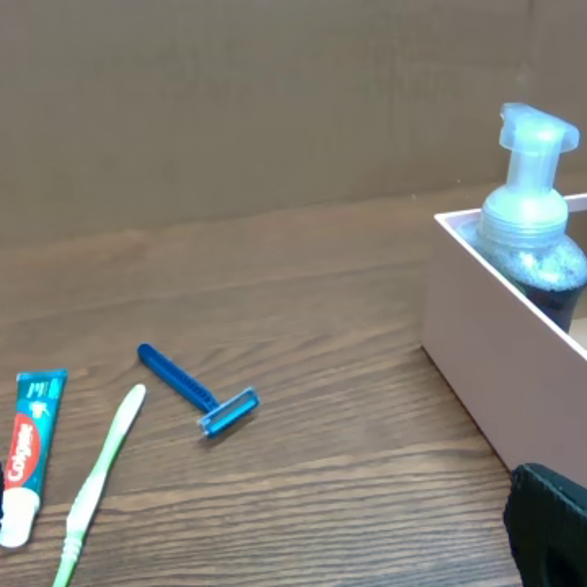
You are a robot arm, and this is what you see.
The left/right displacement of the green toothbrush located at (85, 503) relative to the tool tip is 9 centimeters to the left.
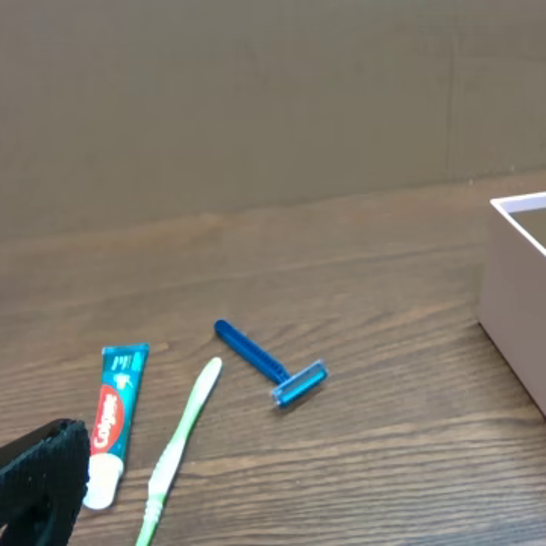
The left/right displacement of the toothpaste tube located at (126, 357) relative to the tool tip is 15 centimeters to the left.
